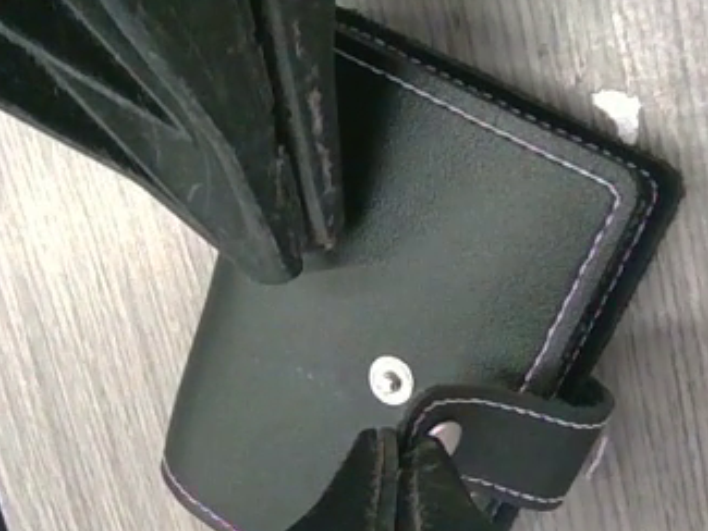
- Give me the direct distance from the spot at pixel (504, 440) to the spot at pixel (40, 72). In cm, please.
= 9.3
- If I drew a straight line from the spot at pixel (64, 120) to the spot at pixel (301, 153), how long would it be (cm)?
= 3.9
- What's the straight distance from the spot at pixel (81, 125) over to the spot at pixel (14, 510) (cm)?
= 15.2
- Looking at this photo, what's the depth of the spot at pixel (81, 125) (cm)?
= 15.3
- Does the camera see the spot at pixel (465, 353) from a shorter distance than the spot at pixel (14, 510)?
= Yes
